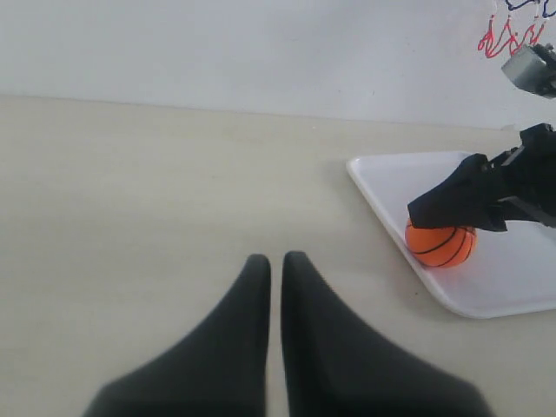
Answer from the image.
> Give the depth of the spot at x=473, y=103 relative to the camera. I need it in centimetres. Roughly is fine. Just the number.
70
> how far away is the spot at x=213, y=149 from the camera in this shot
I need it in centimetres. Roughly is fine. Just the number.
58
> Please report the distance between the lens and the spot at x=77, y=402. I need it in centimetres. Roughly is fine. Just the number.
29
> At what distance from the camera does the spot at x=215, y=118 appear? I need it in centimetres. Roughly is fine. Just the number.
67
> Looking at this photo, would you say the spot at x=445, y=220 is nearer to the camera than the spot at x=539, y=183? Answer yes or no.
no
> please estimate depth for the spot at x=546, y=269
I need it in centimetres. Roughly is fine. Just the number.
43
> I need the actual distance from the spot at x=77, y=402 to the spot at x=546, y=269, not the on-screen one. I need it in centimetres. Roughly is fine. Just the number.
42
